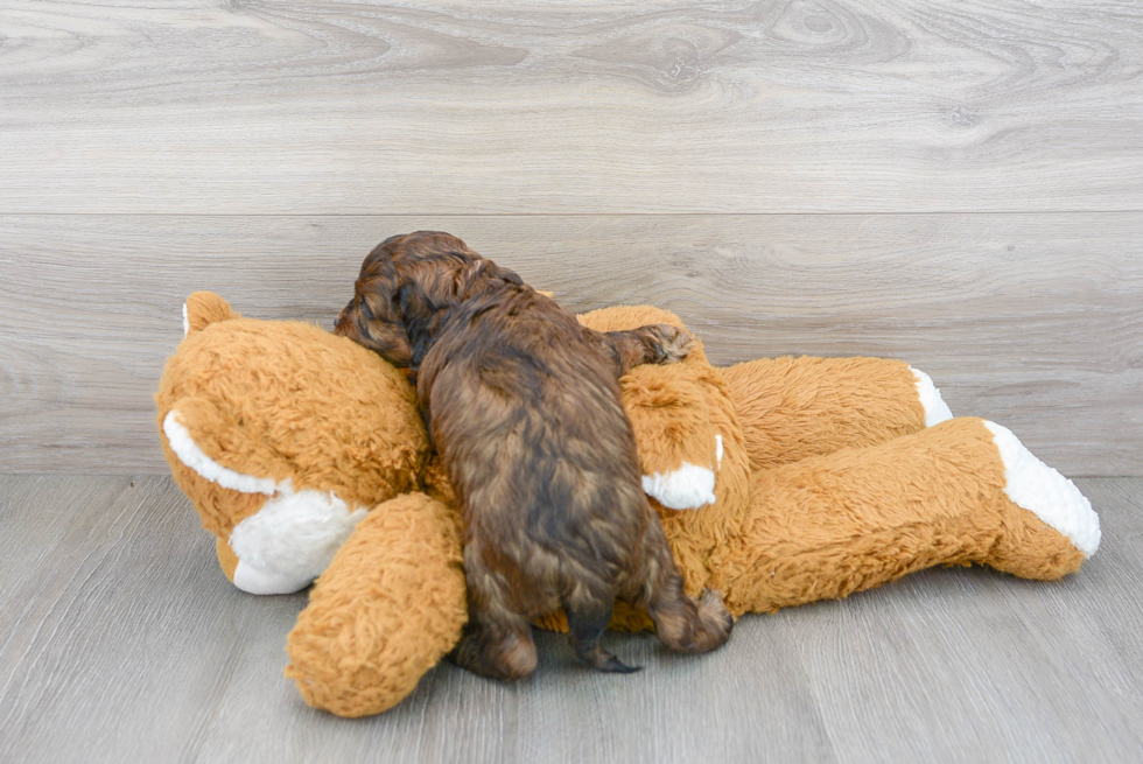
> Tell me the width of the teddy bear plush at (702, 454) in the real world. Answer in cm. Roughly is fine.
20cm
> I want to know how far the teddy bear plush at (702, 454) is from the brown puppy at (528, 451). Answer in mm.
121mm
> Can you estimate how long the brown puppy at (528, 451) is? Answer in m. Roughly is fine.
0.29m
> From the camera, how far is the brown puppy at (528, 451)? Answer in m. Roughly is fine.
0.64m
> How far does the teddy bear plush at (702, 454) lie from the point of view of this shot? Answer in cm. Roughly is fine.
70cm
